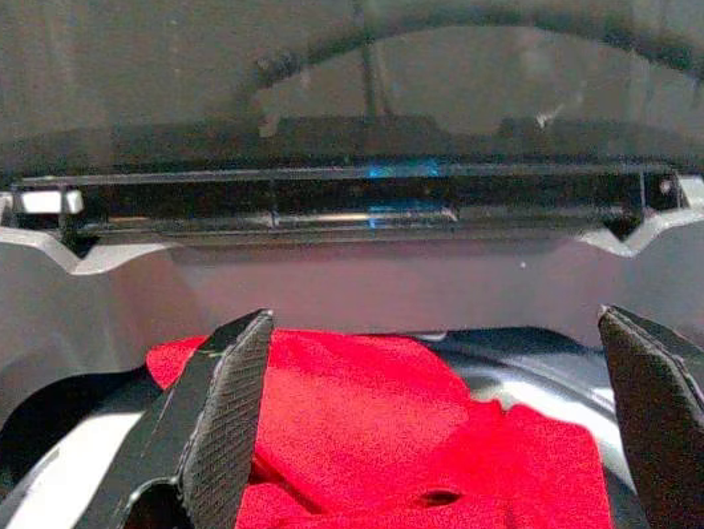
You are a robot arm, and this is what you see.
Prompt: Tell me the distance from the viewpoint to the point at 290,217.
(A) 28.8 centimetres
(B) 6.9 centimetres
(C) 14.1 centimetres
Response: A

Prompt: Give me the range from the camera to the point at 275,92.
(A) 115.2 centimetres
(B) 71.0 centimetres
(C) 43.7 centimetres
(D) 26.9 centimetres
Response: D

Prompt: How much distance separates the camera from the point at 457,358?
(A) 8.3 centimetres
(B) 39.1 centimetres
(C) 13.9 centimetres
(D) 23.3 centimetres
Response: B

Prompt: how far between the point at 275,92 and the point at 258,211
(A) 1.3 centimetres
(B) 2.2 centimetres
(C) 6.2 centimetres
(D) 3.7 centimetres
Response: C

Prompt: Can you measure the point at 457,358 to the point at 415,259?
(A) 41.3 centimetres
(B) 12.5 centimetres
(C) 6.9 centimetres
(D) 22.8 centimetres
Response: B

